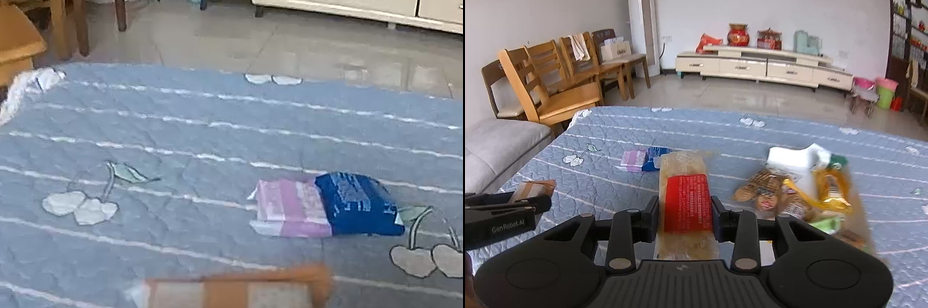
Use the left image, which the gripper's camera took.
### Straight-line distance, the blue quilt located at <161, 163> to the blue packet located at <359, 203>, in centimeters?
About 17.2 centimeters, straight-line.

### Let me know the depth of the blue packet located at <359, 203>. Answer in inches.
Close to 14.5 inches.

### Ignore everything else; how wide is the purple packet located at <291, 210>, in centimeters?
About 4.8 centimeters.

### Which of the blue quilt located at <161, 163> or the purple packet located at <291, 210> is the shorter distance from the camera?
The nearer one is the purple packet.

